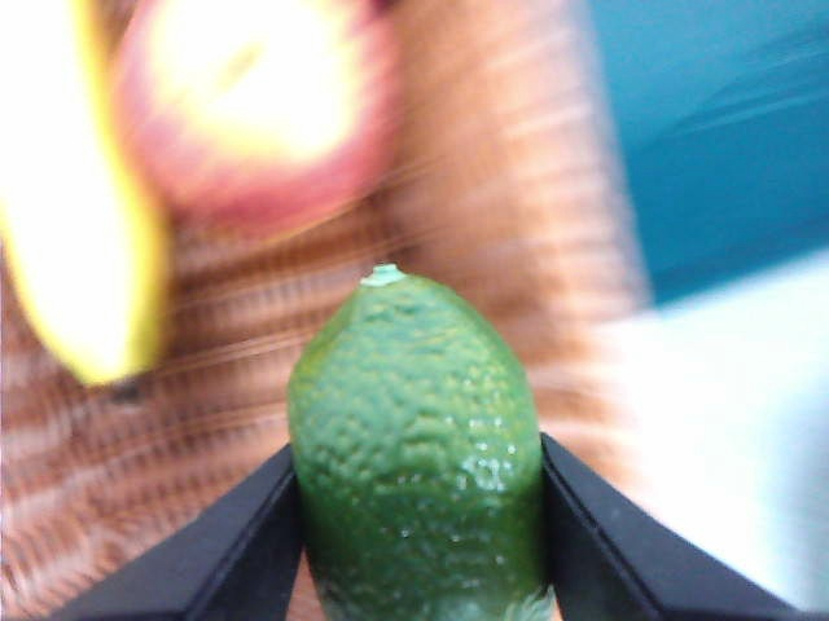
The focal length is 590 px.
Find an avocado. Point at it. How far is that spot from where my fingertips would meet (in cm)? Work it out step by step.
Where the fingertips would meet: at (428, 452), depth ≈ 12.3 cm
Avocado: at (415, 453), depth ≈ 8.7 cm
Forward = object depth - fingertip depth = 8.7 - 12.3 = -3.6 cm
Right of the fingertips ≈ -0.2 cm
Down from the fingertips ≈ -0.9 cm
Straight-line distance = sqrt(forward^2 + right^2 + down^2) = sqrt((-3.6)^2 + (-0.2)^2 + (-0.9)^2) = 3.7 cm
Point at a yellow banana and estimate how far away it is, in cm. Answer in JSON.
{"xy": [84, 247], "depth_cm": 15.5}
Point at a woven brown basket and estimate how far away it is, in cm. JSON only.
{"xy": [518, 247], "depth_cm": 15.1}
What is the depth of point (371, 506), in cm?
8.8
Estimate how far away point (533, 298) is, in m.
0.150
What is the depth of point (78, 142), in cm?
15.4
